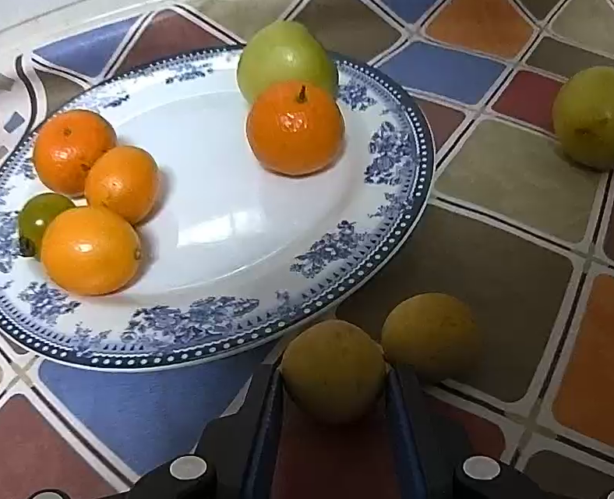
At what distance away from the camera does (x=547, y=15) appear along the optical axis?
0.309 meters

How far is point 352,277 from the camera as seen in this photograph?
0.152 m

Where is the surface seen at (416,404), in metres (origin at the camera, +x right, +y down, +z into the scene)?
(0.023, 0.033, 0.097)

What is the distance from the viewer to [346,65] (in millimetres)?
252

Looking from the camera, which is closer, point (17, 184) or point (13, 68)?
point (17, 184)

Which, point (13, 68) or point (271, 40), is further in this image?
point (13, 68)

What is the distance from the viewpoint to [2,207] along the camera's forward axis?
0.201 m

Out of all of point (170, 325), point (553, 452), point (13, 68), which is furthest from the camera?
point (13, 68)

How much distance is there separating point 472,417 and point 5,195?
9.02 inches

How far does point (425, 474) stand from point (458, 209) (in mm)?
131

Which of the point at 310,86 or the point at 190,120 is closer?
the point at 310,86

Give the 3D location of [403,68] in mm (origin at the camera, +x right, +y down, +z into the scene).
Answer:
(58, -111, 274)

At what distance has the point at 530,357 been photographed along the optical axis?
13.9 cm

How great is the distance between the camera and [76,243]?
0.153 metres

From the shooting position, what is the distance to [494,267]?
0.541ft

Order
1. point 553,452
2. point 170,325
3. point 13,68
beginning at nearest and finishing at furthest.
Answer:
point 553,452, point 170,325, point 13,68

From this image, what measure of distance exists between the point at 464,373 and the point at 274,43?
16.4 cm

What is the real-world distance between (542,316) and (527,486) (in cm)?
9.4

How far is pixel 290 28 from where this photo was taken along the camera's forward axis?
21.1 centimetres

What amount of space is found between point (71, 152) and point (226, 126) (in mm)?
80

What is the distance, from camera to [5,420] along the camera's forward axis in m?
0.137

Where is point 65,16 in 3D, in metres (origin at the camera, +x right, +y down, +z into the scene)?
(-0.169, -0.161, 0.274)

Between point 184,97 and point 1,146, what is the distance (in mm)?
132
